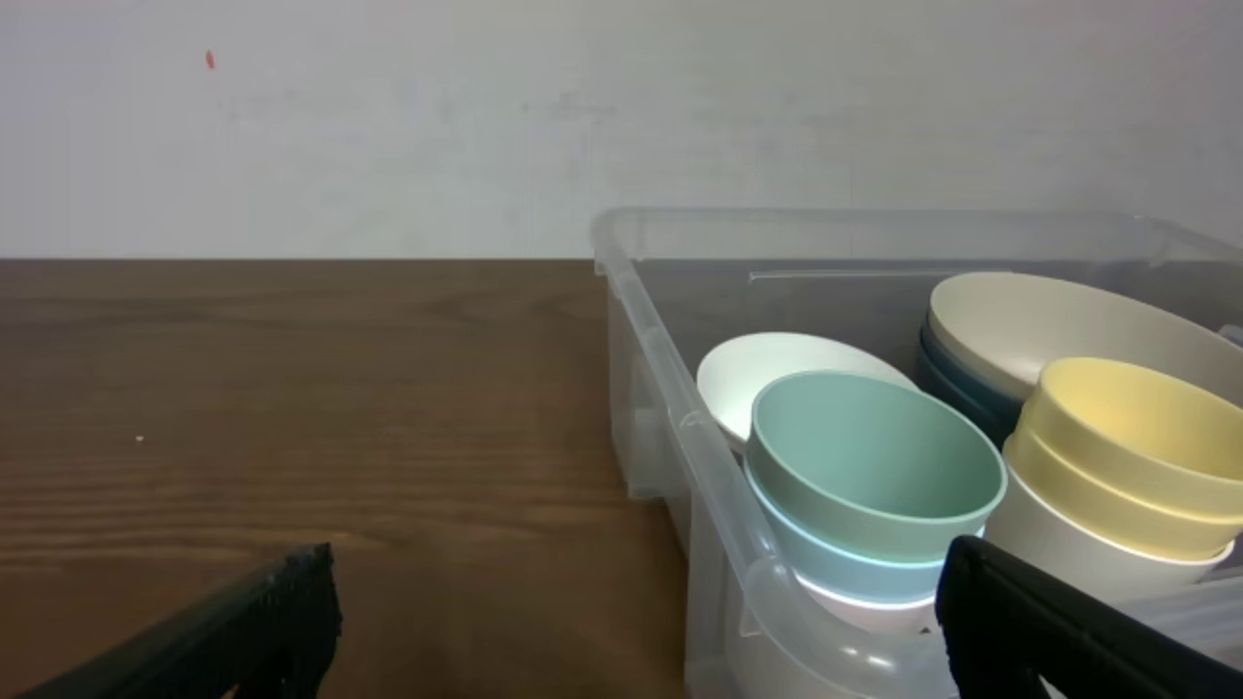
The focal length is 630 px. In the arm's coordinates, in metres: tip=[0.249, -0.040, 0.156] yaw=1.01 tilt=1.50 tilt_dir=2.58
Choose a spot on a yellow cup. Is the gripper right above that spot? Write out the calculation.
Yellow cup: pixel (1137, 426)
Going straight down, the gripper lands: below the image
Offset right in the image ≈ 0.215 m
Offset up in the image ≈ 0.140 m
Image right, in the arm's axes = (cos(yaw), sin(yaw)) = (cos(1.01), sin(1.01)) = (0.532, 0.847)
Image up, in the arm's axes = (-sin(yaw), cos(yaw)) = (-0.847, 0.532)
Move = offset right × image right + offset up × image up = 0.215 × (0.532, 0.847) + 0.140 × (-0.847, 0.532) = (-0.004, 0.257) m
Goal = tip + move = (0.249, -0.040) + (-0.004, 0.257) = (0.245, 0.217) m
Distance to move = √((-0.004)² + 0.257²) = 0.257 m
Lined up (within 0.02 m)? 0.257 ≥ 0.02, so no
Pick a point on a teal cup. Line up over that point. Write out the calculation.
Teal cup: pixel (874, 465)
Going straight down, the gripper lands: below the image
Offset right in the image ≈ 0.099 m
Offset up in the image ≈ 0.113 m
Image right, in the arm's axes = (cos(yaw), sin(yaw)) = (cos(1.01), sin(1.01)) = (0.532, 0.847)
Image up, in the arm's axes = (-sin(yaw), cos(yaw)) = (-0.847, 0.532)
Move = offset right × image right + offset up × image up = 0.099 × (0.532, 0.847) + 0.113 × (-0.847, 0.532) = (-0.043, 0.144) m
Goal = tip + move = (0.249, -0.040) + (-0.043, 0.144) = (0.206, 0.104) m
Distance to move = √((-0.043)² + 0.144²) = 0.150 m
Lined up before moving (within 0.02 m)? 0.150 ≥ 0.02, so no
